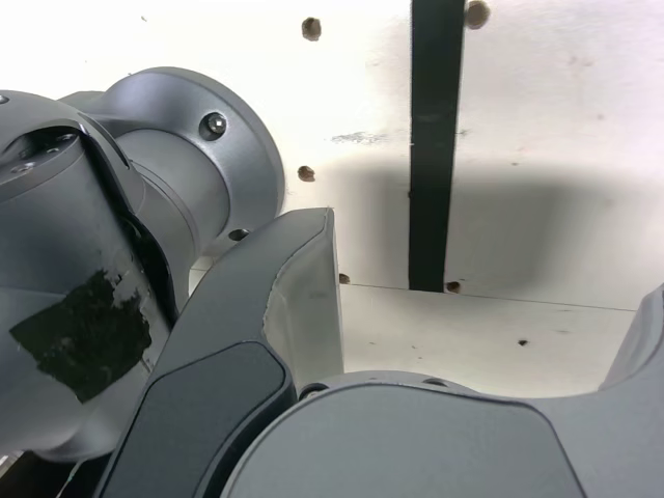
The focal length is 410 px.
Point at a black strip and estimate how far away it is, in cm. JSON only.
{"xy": [437, 144], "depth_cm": 18.4}
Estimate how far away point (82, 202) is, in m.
0.124
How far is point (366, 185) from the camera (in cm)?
20.5
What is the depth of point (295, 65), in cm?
17.8
